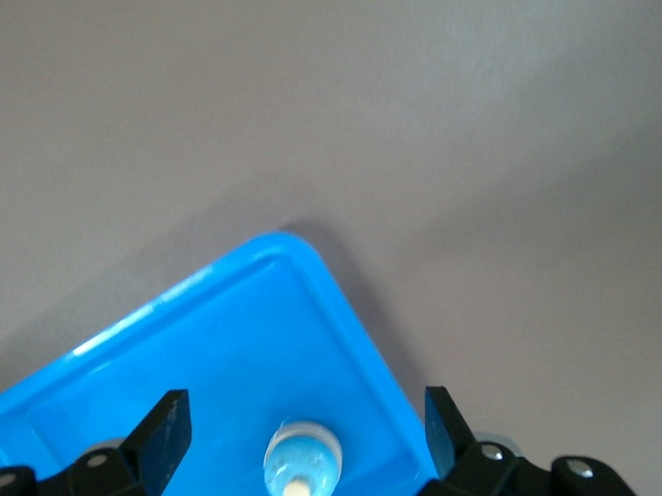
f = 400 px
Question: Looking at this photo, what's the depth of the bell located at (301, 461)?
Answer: 12.0 inches

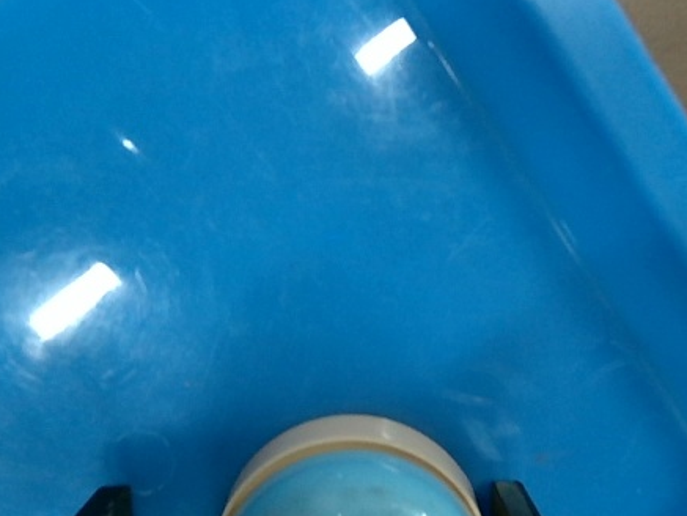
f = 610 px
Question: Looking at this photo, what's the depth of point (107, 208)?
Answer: 5.6 inches

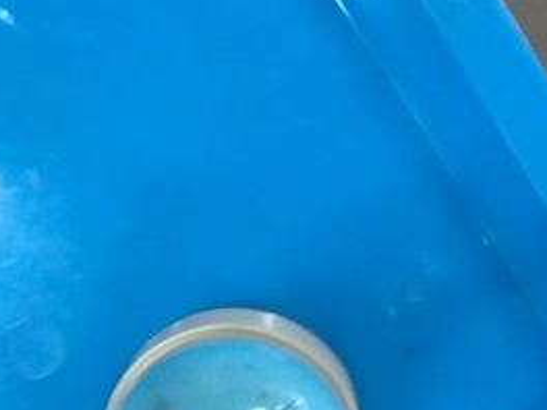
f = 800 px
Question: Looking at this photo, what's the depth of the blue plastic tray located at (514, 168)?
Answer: 6.7 inches

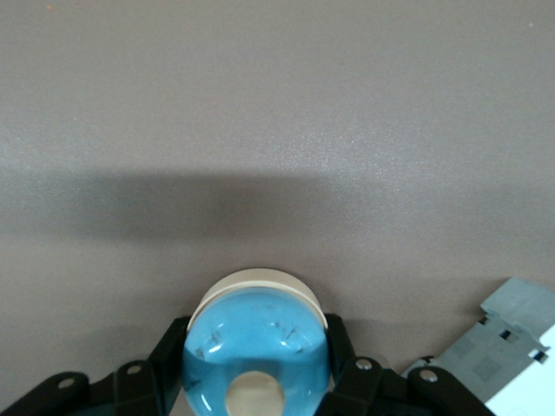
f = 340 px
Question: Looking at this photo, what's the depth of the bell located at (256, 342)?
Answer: 4.6 inches

